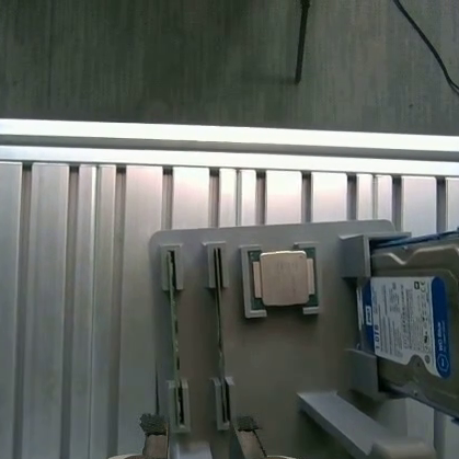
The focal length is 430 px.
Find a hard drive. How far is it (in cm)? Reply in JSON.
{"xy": [444, 329], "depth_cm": 24.6}
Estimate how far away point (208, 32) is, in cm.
125.1
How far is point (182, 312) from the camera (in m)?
0.355
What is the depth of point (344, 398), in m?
0.359
